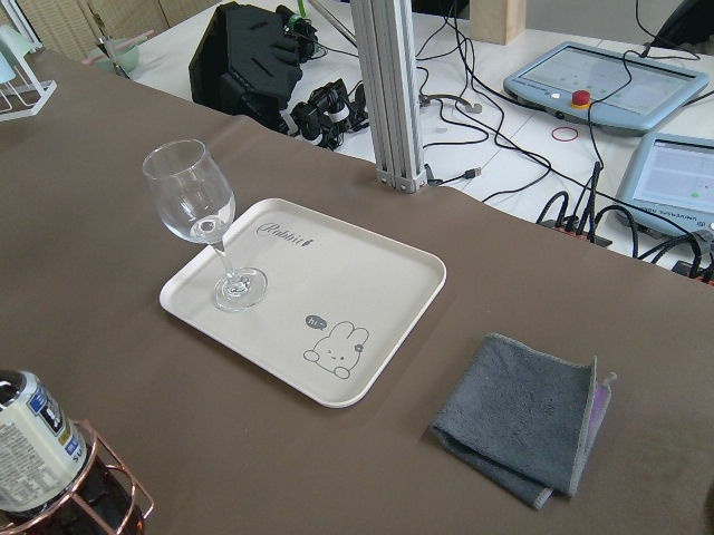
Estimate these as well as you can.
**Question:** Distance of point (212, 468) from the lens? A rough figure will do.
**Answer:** 19 inches

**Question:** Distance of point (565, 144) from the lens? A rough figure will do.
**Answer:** 35 inches

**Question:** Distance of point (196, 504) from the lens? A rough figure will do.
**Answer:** 18 inches

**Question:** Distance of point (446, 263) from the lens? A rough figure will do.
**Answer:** 24 inches

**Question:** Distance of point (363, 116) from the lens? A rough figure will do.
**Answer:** 40 inches

